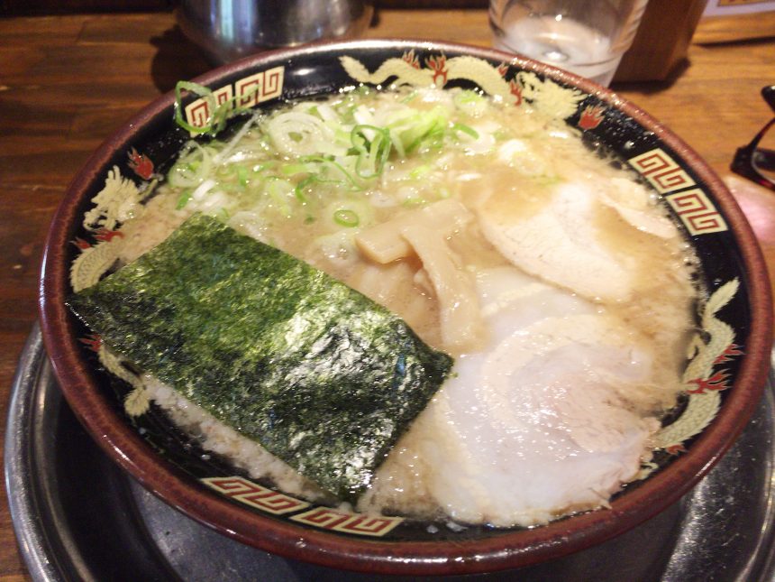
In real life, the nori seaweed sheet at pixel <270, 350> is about 0.092 meters long.
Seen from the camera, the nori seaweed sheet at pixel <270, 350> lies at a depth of 0.208 meters.
